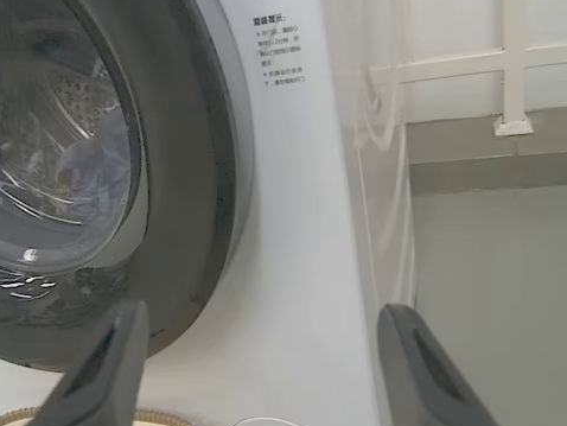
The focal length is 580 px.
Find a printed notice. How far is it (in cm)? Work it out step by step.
Pixel: (278, 38)
Edges: (275, 13), (282, 84)
Span in pixels = sqrt((282 - 275)^2 + (84 - 13)^2) = 71 px
True span ≈ 4.5 cm
Distance = focal length * true span / span in pixels = 580 * 4.5 / 71 = 36.8 cm
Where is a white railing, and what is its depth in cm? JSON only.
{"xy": [515, 56], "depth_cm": 108.0}
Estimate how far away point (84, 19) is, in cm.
39.0
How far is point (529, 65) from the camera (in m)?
1.10
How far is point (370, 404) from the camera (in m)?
0.50
